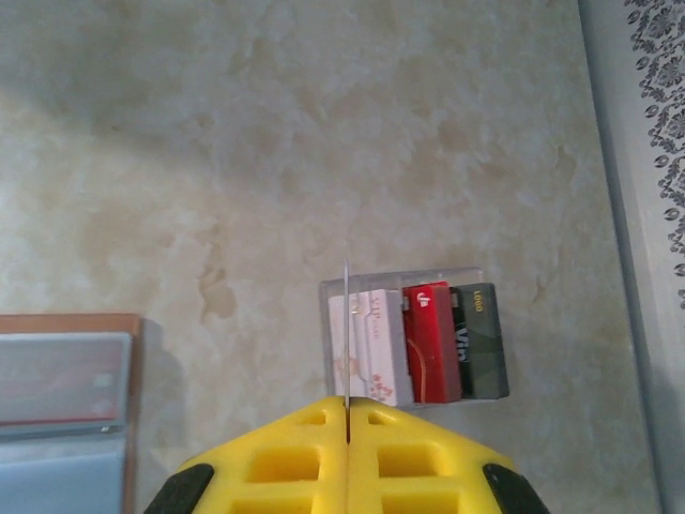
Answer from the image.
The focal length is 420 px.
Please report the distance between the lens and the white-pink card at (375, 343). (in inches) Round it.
12 in
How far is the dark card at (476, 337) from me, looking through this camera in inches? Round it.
13 in
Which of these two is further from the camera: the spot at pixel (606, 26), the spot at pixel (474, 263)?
The spot at pixel (606, 26)
